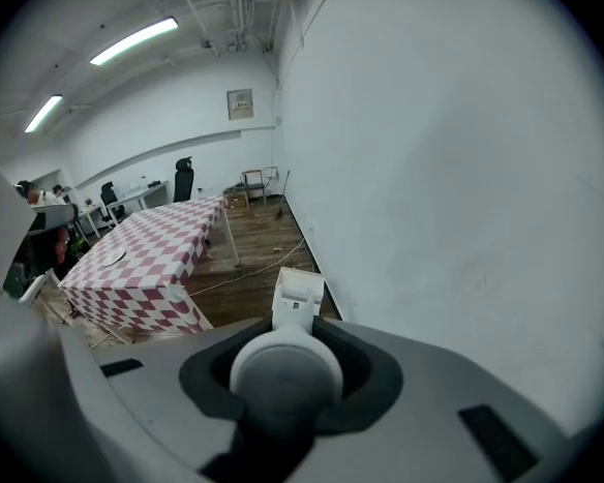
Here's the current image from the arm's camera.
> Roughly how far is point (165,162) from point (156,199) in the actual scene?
around 803 millimeters
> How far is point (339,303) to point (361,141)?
around 986 millimeters
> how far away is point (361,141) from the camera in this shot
around 585 millimeters
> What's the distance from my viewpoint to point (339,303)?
around 1054 millimeters
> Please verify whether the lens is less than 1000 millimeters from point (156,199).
no
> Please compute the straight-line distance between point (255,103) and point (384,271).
around 3294 millimeters
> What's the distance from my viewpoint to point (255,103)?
around 2228 millimeters
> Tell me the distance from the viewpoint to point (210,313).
around 1089 millimeters
